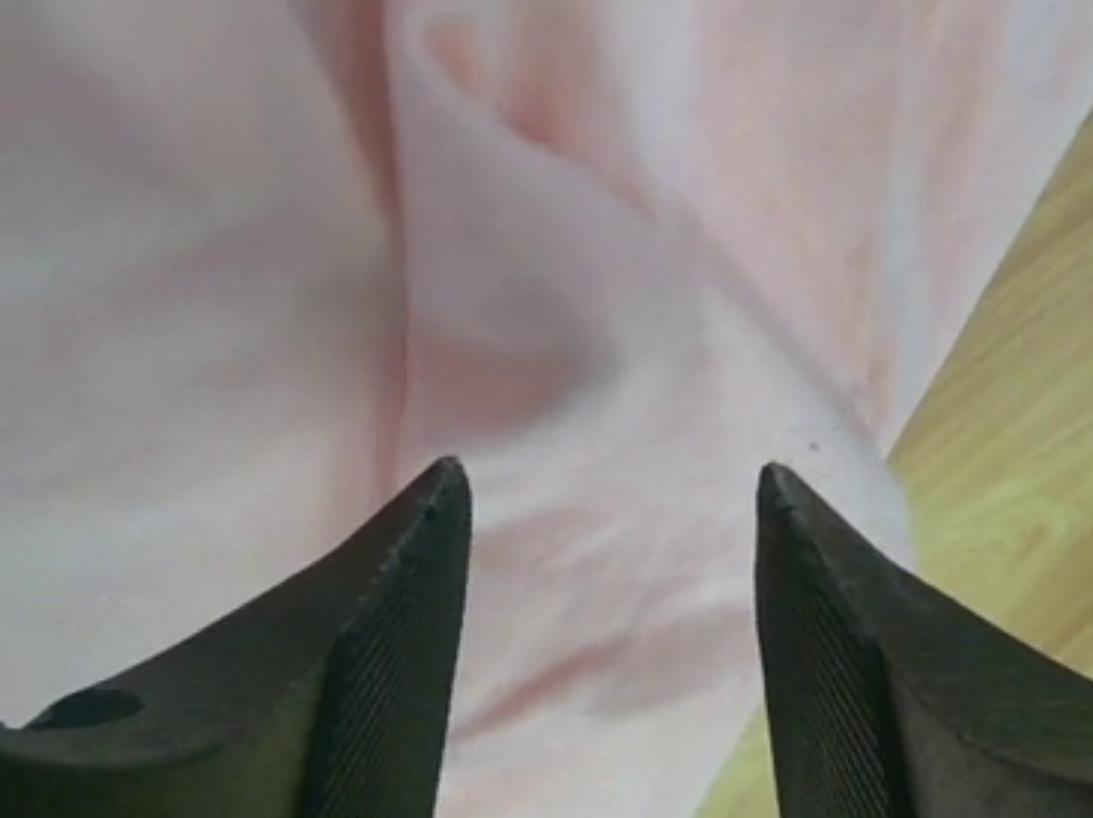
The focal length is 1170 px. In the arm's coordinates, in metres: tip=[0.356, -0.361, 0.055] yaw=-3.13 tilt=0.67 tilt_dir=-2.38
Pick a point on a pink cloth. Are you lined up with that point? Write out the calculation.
Pink cloth: pixel (243, 67)
Where the gripper would land, going straight down: (517, 416)
Gap right in the picture ~ -0.029 m
Gap up in the picture ~ 0.051 m
Picture right, in the arm's axes = (cos(yaw), sin(yaw)) = (cos(-3.13), sin(-3.13)) = (-1.000, -0.012)
Picture up, in the arm's axes = (-sin(yaw), cos(yaw)) = (0.012, -1.000)
Move = gap right * picture right + gap up * picture up = -0.029 * (-1.000, -0.012) + 0.051 * (0.012, -1.000) = (0.030, -0.051) m
Target = tip + move = (0.356, -0.361) + (0.030, -0.051) = (0.386, -0.412) m
Length of the move = sqrt(0.030**2 + (-0.051)**2) = 0.059 m
Lined up (within 0.02 m)? 0.059 >= 0.02, so no
